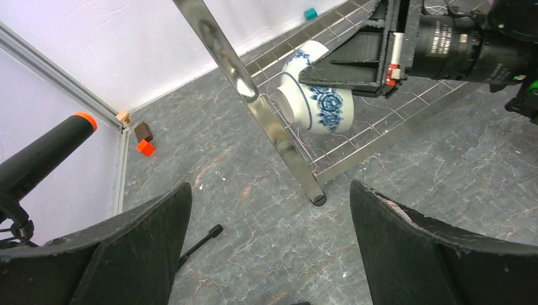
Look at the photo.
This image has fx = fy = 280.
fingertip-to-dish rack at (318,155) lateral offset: right: 7.7 cm
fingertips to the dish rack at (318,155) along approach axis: 20.0 cm
